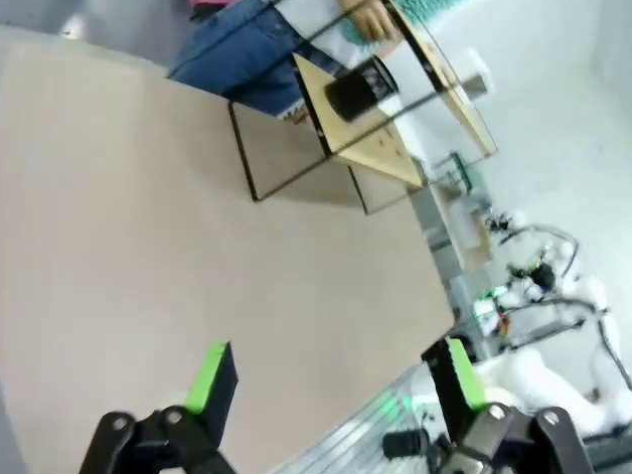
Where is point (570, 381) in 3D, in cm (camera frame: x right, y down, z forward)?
(253.9, 143.5, 281.5)

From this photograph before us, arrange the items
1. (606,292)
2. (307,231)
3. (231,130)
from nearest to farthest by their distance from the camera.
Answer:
(231,130)
(307,231)
(606,292)

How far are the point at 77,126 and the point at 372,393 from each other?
0.65 meters

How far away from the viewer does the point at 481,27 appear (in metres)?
2.37

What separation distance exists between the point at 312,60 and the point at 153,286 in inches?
26.26

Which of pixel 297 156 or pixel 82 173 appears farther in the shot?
pixel 297 156

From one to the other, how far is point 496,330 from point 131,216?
7.702ft

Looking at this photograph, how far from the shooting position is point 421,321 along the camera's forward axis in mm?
926

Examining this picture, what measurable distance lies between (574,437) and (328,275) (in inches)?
24.07

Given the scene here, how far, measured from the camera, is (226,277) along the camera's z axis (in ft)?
1.58

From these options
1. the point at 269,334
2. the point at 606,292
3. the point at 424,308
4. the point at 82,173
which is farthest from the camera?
the point at 606,292

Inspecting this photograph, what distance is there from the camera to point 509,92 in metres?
3.12

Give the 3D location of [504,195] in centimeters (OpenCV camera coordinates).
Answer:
(186.2, -41.3, 326.8)

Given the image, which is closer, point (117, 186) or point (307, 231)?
point (117, 186)

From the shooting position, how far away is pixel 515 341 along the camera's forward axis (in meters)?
2.35

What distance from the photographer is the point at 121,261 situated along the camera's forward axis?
367 mm

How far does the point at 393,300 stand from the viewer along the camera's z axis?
84.9 centimetres

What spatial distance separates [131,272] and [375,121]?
0.57 metres

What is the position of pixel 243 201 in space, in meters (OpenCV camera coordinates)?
(-0.115, -0.056, 0.567)

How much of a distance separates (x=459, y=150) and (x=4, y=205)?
3.80 metres

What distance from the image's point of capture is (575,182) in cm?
284.9

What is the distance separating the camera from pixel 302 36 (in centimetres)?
79.9

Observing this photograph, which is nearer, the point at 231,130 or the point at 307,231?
the point at 231,130
